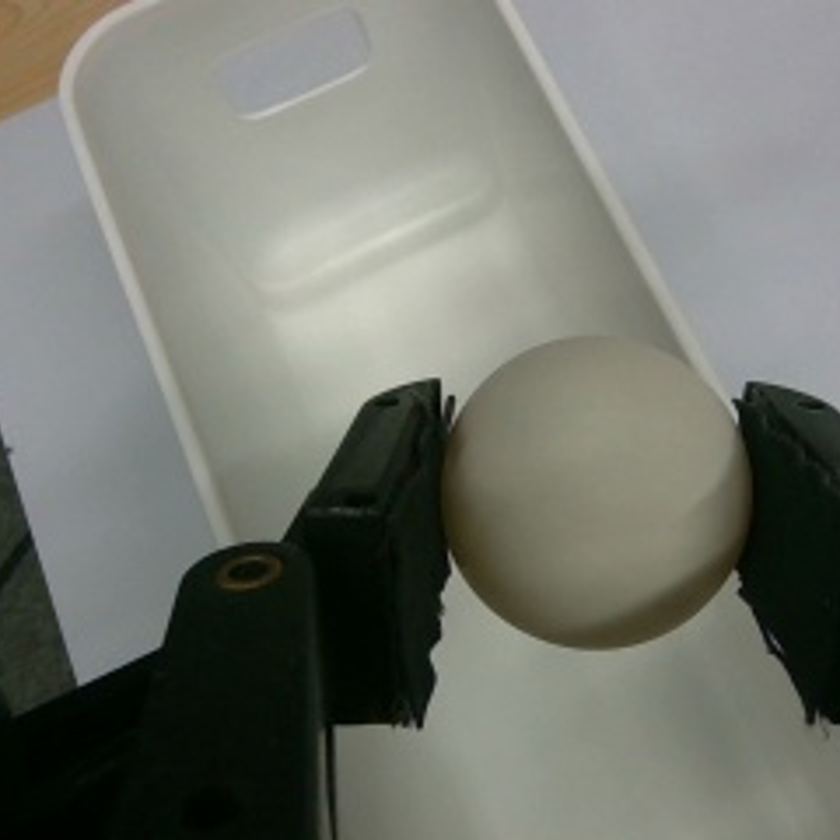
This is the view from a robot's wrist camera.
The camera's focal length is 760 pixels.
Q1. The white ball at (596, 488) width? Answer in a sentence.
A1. To fit around the white ball at (596, 488), the fingers should spread 3.8 cm.

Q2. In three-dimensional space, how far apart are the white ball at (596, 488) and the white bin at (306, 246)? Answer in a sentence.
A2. Going straight from the white ball at (596, 488) to the white bin at (306, 246) covers 19.4 cm.

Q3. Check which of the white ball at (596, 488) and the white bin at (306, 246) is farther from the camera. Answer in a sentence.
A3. When the white ball at (596, 488) and the white bin at (306, 246) are compared by camera distance, the farther is the white bin.

